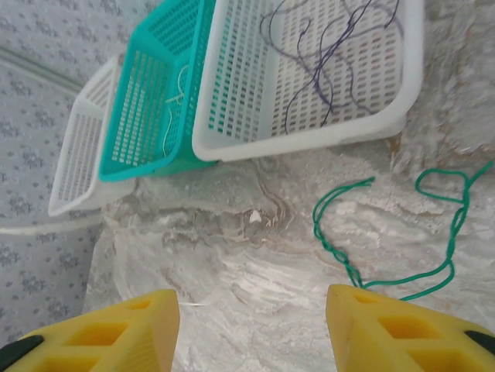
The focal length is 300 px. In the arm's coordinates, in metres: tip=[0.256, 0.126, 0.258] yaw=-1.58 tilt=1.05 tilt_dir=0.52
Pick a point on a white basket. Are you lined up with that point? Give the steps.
White basket: pixel (250, 83)
Spot straight below the gripper: (436, 307)
Gap right in the image ≈ -0.160 m
Gap up in the image ≈ 0.310 m
Image right, in the arm's axes = (cos(yaw), sin(yaw)) = (cos(-1.58), sin(-1.58)) = (-0.009, -1.000)
Image up, in the arm's axes = (-sin(yaw), cos(yaw)) = (1.000, -0.009)
Move = gap right × image right + gap up × image up = -0.160 × (-0.009, -1.000) + 0.310 × (1.000, -0.009) = (0.311, 0.157) m
New position = tip + move = (0.256, 0.126) + (0.311, 0.157) = (0.567, 0.283) m
Distance to move = √(0.311² + 0.157²) = 0.348 m
Lined up (within 0.02 m)? 0.348 ≥ 0.02, so no
